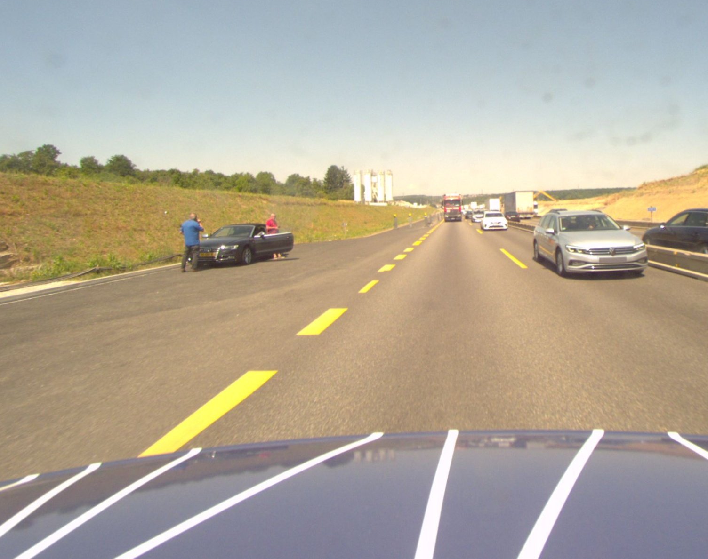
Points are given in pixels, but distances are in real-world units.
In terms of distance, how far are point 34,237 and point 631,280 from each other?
16.9 metres

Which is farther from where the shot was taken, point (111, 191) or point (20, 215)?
point (111, 191)

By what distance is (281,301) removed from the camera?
9155 mm

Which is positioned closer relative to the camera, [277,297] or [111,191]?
[277,297]

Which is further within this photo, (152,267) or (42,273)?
(152,267)

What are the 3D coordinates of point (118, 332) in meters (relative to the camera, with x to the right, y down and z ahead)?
(-3.44, 0.72, 7.84)

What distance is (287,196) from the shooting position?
127ft

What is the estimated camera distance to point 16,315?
1007 centimetres

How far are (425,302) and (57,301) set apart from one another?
8348 millimetres

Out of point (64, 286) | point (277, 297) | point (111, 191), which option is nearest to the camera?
point (277, 297)

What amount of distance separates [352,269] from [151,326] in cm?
634

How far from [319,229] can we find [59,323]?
995 inches

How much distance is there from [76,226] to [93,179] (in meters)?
4.72

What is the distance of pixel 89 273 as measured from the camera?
1434 cm

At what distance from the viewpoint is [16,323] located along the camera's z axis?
9262 mm

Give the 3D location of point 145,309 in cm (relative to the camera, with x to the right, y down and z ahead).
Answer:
(-381, 48, 963)

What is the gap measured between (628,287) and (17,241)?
16356 millimetres

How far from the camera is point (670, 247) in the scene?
9239 mm

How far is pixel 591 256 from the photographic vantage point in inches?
360

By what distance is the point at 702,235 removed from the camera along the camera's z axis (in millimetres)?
7970

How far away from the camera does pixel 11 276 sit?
547 inches

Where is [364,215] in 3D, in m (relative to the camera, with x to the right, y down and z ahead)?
(1.83, -8.00, 53.91)

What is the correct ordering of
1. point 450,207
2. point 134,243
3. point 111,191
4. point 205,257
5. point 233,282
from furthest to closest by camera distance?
point 450,207 > point 111,191 > point 134,243 > point 205,257 > point 233,282
